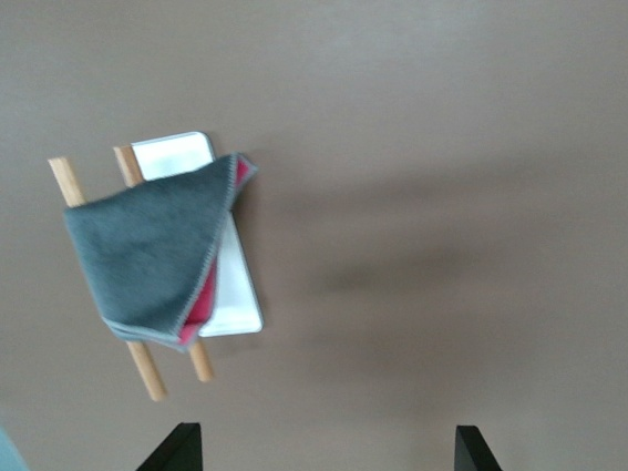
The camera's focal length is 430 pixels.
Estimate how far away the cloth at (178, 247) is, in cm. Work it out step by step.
Real span ≈ 13.7 cm
Opposite edges: (156, 181), (204, 321)
Span in pixels = √((204 - 156)² + (321 - 181)²) = 148 px
Distance from the camera = focal length × real span / span in pixels = 430 × 13.7 / 148 = 39.8 cm
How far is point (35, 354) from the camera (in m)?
0.60
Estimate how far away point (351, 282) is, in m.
0.50
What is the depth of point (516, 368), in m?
0.51
